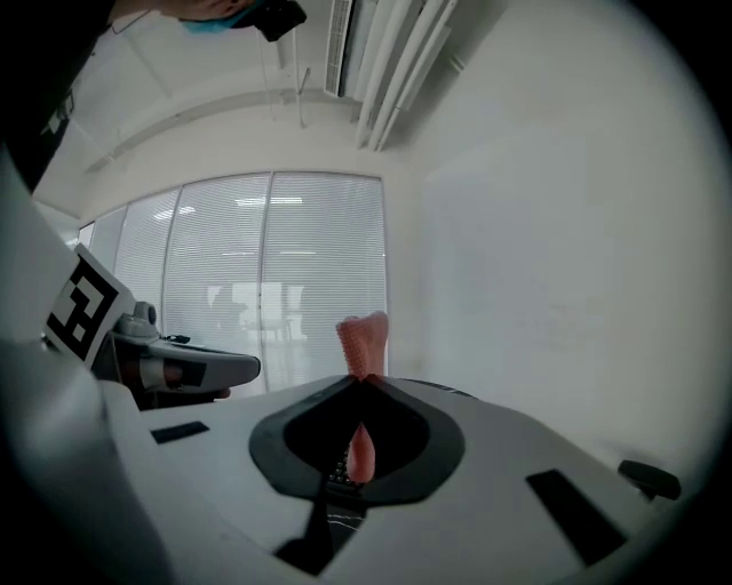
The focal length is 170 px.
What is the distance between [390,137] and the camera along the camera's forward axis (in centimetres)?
156.5

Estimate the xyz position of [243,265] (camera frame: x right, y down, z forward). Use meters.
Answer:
(-1.012, -0.209, 1.247)

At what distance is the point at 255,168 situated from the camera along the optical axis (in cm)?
127.3

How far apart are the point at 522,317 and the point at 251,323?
5.695 feet

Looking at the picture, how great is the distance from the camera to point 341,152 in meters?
1.450

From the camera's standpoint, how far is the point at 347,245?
56.86 inches

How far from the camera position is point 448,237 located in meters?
1.095

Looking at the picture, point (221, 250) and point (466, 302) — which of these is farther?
point (221, 250)

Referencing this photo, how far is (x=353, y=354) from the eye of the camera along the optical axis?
0.333 ft

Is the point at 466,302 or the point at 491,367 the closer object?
the point at 491,367

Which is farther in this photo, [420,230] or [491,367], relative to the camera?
[420,230]

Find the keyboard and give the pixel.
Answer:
[339, 470]

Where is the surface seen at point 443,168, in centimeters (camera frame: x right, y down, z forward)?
(57.3, -90.6, 105.7)

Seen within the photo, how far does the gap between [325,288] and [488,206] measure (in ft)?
4.079

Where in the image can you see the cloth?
(365, 342)

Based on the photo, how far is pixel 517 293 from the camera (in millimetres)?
625

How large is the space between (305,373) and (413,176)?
2.079 meters

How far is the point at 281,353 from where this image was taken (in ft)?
4.170

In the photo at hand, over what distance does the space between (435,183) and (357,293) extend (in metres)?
1.097
